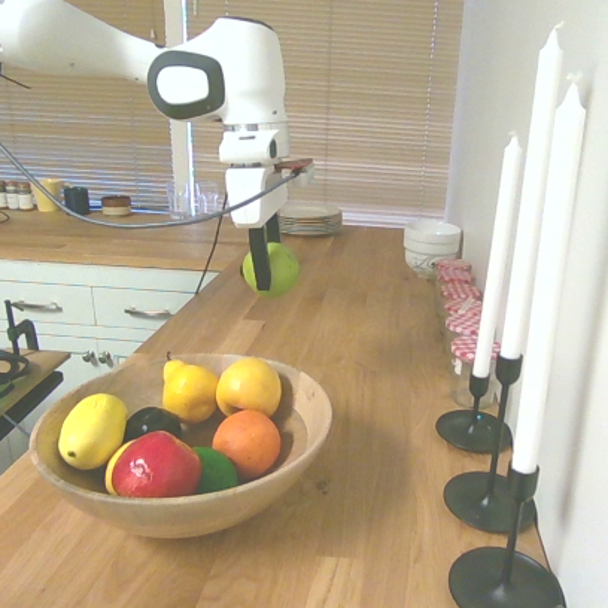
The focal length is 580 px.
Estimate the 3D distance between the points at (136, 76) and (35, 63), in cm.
13.2
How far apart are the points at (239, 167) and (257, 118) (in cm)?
7.3
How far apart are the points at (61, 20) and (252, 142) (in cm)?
31.0
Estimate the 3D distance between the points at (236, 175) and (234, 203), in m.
0.03
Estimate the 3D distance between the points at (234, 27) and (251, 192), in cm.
20.3
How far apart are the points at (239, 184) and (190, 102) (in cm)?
12.5
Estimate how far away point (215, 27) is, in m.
0.72
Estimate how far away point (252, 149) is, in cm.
70.4
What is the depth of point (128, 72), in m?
0.84
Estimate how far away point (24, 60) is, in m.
0.76
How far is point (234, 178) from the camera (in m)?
0.71
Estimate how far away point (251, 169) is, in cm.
71.0
